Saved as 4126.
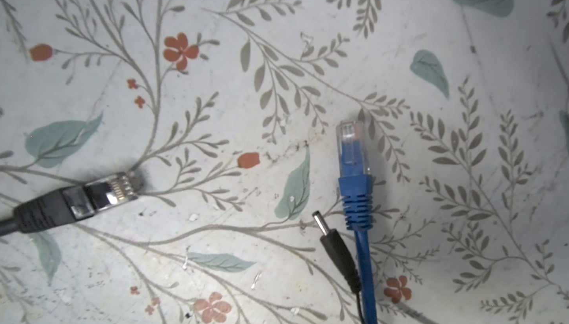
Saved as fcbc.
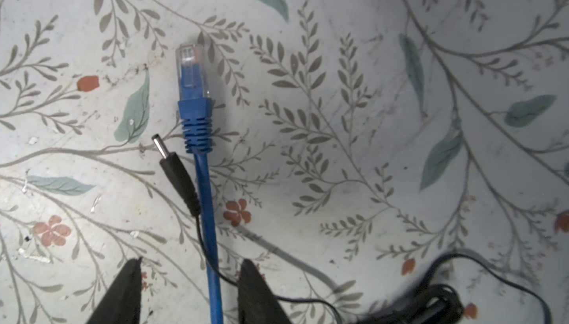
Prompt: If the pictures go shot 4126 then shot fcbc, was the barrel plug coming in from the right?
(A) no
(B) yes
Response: B

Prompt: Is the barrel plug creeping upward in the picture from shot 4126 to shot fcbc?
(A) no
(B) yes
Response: B

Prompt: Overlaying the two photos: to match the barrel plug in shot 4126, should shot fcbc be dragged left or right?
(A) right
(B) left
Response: A

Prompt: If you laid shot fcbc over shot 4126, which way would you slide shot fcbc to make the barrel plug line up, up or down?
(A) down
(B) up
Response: A

